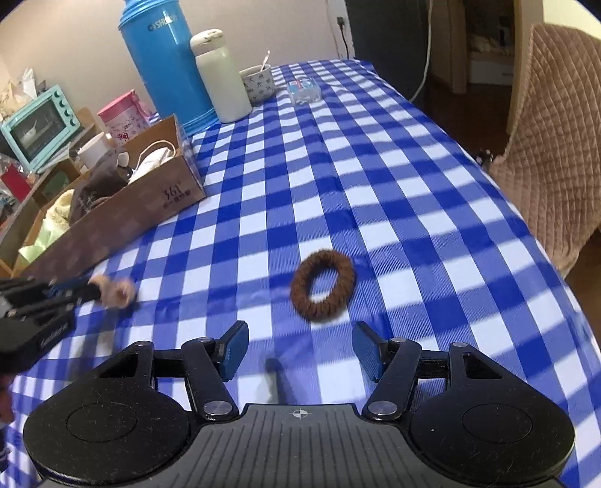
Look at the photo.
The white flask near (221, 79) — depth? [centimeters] about 40.4 cm
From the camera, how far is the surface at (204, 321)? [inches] about 8.5 in
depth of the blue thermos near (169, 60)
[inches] about 14.6 in
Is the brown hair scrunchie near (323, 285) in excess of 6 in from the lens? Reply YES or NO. YES
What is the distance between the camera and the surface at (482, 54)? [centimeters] about 183.0 cm
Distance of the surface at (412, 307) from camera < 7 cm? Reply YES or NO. NO
